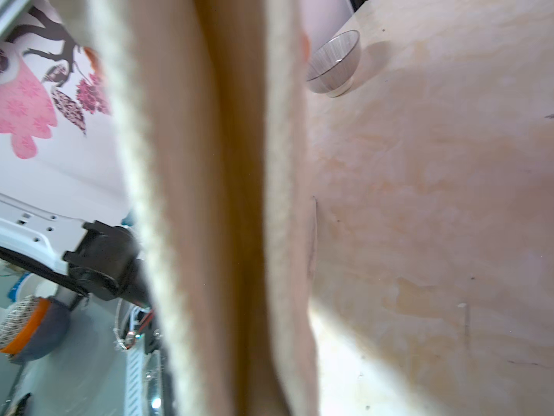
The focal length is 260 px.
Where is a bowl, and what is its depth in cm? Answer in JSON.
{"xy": [326, 82], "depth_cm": 43.2}
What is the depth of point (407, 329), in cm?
20.5
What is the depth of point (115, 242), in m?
0.38
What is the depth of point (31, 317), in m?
0.57
